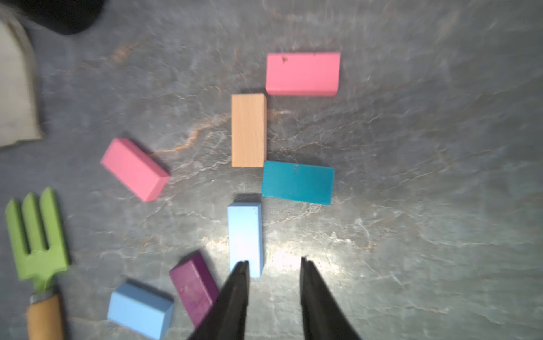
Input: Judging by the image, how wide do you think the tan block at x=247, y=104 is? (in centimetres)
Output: The tan block at x=247, y=104: about 3.1 centimeters.
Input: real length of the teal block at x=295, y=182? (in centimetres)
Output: It measures roughly 5.9 centimeters.
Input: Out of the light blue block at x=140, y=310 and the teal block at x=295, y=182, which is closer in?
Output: The teal block.
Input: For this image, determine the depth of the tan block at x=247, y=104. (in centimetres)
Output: About 16.7 centimeters.
